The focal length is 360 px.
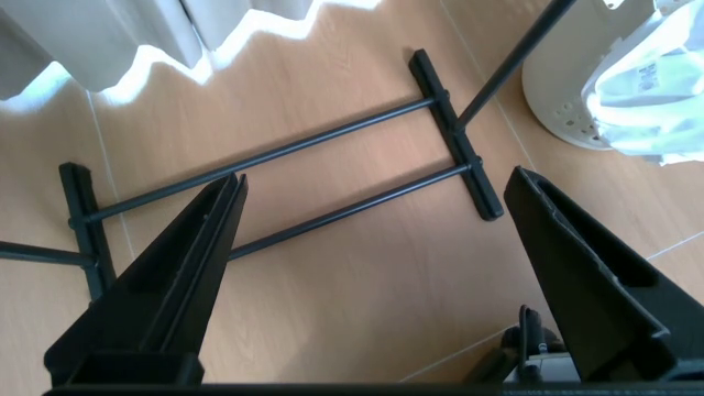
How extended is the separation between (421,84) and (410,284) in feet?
1.429

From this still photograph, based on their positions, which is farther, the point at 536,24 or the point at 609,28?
the point at 609,28

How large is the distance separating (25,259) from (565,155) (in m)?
0.995

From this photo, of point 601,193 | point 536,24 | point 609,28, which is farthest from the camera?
point 601,193

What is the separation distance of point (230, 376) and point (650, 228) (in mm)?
902

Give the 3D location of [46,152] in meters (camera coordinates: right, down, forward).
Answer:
(-0.609, -0.086, 0.722)

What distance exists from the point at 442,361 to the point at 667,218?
58.3 cm

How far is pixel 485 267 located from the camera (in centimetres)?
71.7

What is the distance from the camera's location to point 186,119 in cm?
76.0

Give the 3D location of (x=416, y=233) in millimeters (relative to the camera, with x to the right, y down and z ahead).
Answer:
(137, 77, 727)

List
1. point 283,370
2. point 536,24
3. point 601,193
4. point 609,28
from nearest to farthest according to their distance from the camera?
1. point 536,24
2. point 609,28
3. point 283,370
4. point 601,193

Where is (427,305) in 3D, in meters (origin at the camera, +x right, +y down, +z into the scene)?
(0.153, 0.212, 0.692)

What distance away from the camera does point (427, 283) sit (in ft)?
2.306

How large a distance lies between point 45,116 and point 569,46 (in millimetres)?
1030

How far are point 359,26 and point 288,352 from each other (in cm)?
72.3

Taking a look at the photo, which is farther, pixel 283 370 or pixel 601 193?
pixel 601 193

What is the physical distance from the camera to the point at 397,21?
857 millimetres

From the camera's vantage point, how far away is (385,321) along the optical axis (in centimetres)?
68.1

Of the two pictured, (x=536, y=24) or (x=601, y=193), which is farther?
(x=601, y=193)

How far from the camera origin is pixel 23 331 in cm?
63.8

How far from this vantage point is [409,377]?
25.68 inches

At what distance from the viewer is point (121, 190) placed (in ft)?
2.336

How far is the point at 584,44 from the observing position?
0.595 metres
